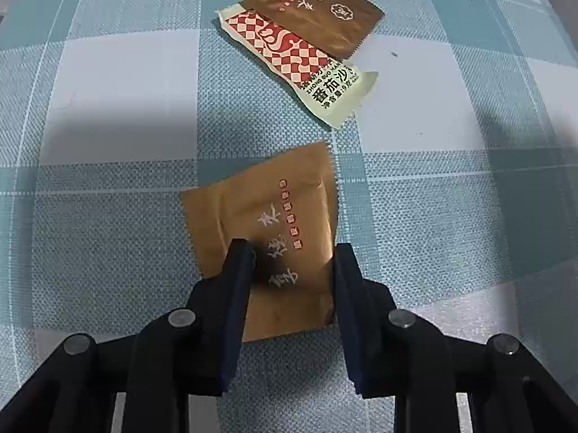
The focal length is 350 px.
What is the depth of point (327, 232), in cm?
11.1
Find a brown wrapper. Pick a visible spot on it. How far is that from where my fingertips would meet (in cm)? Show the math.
Where the fingertips would meet: pixel (287, 259), depth ≈ 13.1 cm
Brown wrapper: pixel (278, 205), depth ≈ 11.4 cm
Ahead = object depth - fingertip depth = 11.4 - 13.1 = -1.7 cm
Right of the fingertips ≈ -0.3 cm
Down from the fingertips ≈ -2.3 cm
Total distance = √(ahead² + right² + down²) = √((-1.7)² + (-0.3)² + (-2.3)²) = 2.9 cm
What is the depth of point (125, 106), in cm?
14.5
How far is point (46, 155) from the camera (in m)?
0.130
